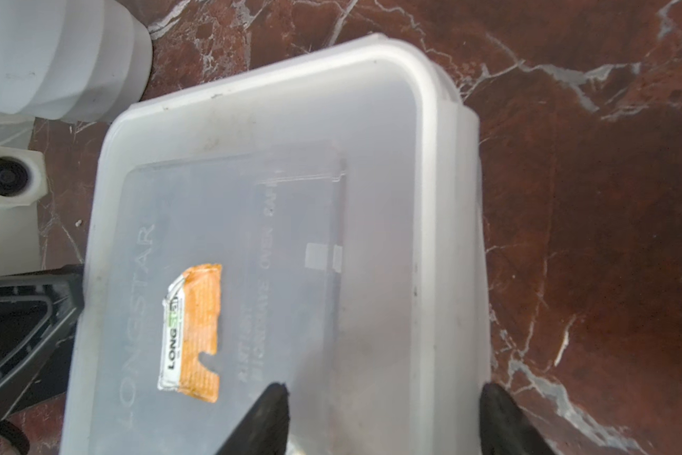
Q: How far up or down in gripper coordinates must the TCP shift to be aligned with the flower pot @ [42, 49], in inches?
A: Shift 2.5 inches up.
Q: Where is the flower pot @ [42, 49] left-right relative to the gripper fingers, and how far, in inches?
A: About 9.0 inches left, I think.
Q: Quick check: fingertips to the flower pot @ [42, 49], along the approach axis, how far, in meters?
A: 0.188 meters forward.
